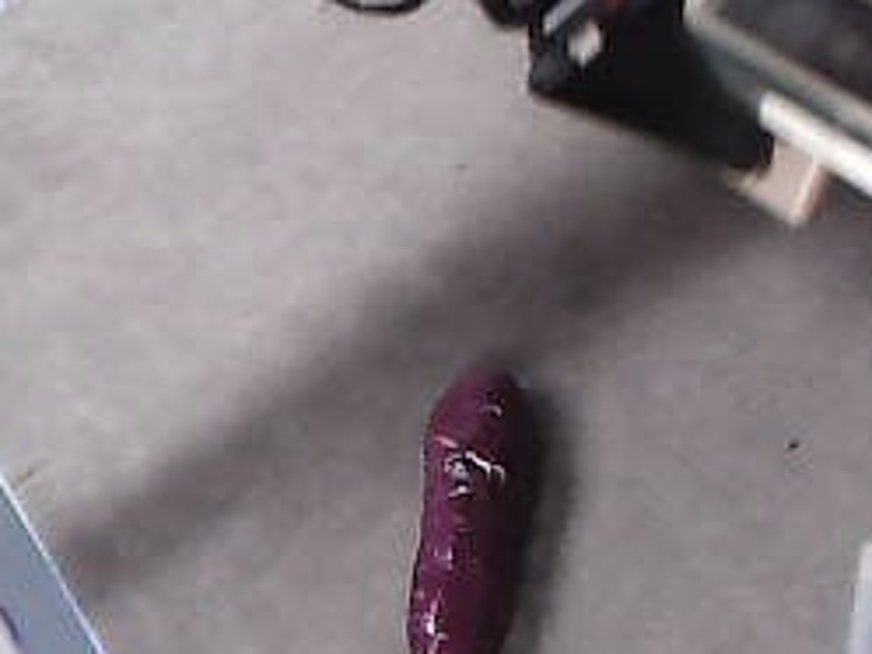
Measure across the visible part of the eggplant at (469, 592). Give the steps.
Real span ≈ 3.8 cm
Edges: (412, 586), (517, 597)
Apparent span = √((517 - 412)² + (597 - 586)²) = 106 px
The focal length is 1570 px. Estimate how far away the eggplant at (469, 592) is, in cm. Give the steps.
Distance = focal length · real span / apparent span = 1570 · 3.8 / 106 = 56.3 cm
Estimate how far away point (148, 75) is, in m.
0.845
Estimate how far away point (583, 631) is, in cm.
56.1
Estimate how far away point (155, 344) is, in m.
0.721
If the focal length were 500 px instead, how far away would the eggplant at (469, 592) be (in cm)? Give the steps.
Distance = focal length · real span / apparent span = 500 · 3.8 / 106 = 17.9 cm
